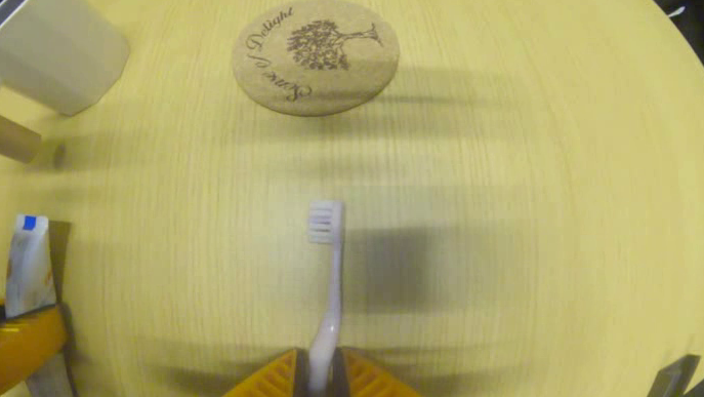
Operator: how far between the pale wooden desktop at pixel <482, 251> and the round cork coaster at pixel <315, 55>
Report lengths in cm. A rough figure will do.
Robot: roughly 13 centimeters
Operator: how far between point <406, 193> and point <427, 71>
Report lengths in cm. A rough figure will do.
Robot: roughly 7 centimeters
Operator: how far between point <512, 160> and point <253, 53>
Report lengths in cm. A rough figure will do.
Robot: roughly 14 centimeters
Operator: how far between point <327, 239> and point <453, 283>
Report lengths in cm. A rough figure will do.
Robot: roughly 6 centimeters
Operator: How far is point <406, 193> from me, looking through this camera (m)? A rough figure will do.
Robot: roughly 0.14 meters
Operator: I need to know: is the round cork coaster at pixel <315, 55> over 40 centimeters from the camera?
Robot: no
